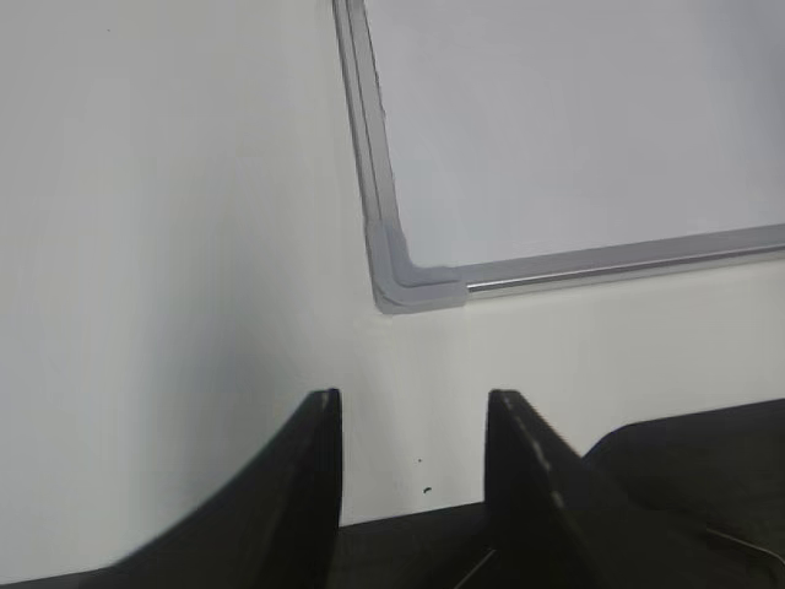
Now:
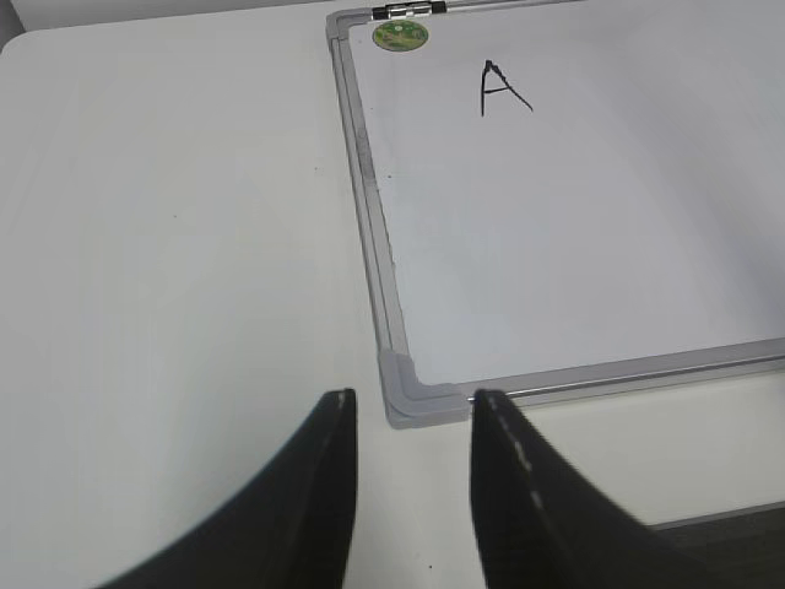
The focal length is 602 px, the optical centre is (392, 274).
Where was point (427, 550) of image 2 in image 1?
[417, 446]
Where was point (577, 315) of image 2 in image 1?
[598, 185]
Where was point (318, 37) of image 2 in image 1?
out of view
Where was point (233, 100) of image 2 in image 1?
out of view
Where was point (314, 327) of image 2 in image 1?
[289, 191]
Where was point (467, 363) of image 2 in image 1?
[468, 241]
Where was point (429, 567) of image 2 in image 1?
[419, 464]
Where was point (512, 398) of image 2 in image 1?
[517, 284]
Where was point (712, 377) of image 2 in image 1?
[740, 261]
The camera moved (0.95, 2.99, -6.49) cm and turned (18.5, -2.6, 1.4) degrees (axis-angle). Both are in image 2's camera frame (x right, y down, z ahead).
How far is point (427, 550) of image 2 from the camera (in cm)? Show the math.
Match in image 1: (417, 446)
Lens distortion: small
Corrected for the turn = (417, 446) rotated by (-18.5, 2.6, -1.4) degrees = (459, 687)
Shift in y = 687 - 550 = 137 px
Pixels from centre = 687 - 274 = 413 px
Depth = (focal length × move down - pixels from centre × move ahead) / shift = (602 × 2.99 - 413 × (-6.49)) / 137 = (1799.98 - (-2680.37)) / 137 = 4480.35 / 137 = 32.7 cm
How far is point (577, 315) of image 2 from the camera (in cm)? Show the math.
Match in image 1: (598, 185)
Lens distortion: small
Corrected for the turn = (598, 185) rotated by (-18.5, 2.6, -1.4) degrees = (630, 376)
Shift in y = 376 - 315 = 61 px
Pixels from centre = 376 - 274 = 102 px
Depth = (focal length × move down - pixels from centre × move ahead) / shift = (602 × 2.99 - 102 × (-6.49)) / 61 = (1799.98 - (-661.98)) / 61 = 2461.96 / 61 = 40.4 cm
